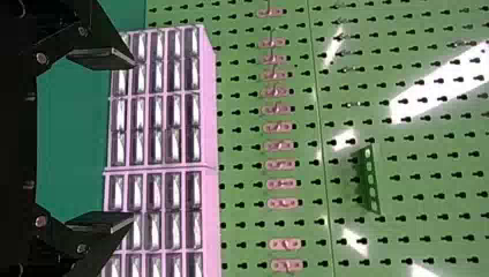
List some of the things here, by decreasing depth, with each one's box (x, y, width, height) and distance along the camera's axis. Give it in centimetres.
1. pink pegboard hook: [257, 0, 28, 18]; 72.0 cm
2. pink pegboard hook: [262, 47, 24, 18]; 70.8 cm
3. pink pegboard hook: [258, 28, 28, 20]; 70.4 cm
4. pink pegboard hook: [262, 65, 25, 16]; 69.9 cm
5. pink pegboard hook: [262, 83, 26, 15]; 69.0 cm
6. pink pegboard hook: [262, 102, 30, 13]; 68.1 cm
7. pink pegboard hook: [263, 121, 30, 13]; 67.1 cm
8. pink pegboard hook: [264, 140, 30, 12]; 66.4 cm
9. pink pegboard hook: [266, 159, 29, 12]; 65.6 cm
10. pink pegboard hook: [266, 179, 30, 10]; 64.5 cm
11. pink pegboard hook: [268, 197, 31, 12]; 63.4 cm
12. green pegboard: [146, 0, 343, 277]; 62.7 cm
13. pink pegboard hook: [269, 238, 33, 12]; 61.4 cm
14. pink pegboard hook: [271, 259, 32, 13]; 61.1 cm

